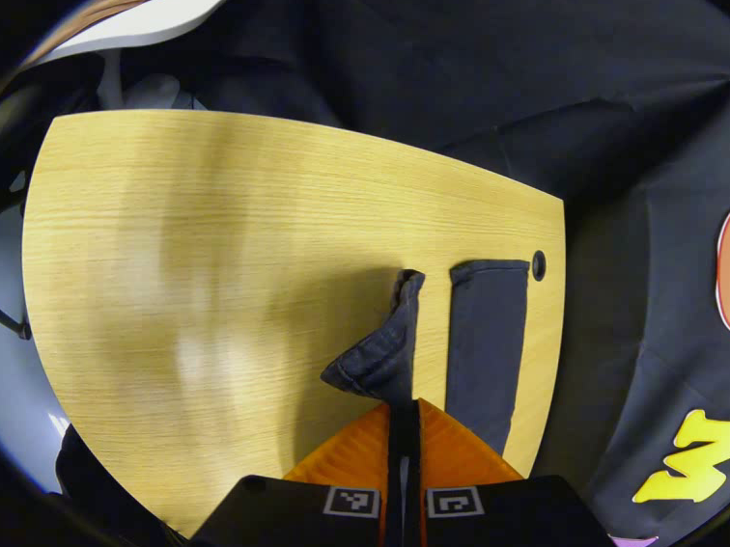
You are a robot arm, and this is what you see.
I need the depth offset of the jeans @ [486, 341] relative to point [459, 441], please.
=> 292 millimetres.
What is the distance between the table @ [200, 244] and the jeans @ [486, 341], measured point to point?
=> 364 millimetres.
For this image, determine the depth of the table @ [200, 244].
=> 210 millimetres.
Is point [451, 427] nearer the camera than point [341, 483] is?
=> Nope.
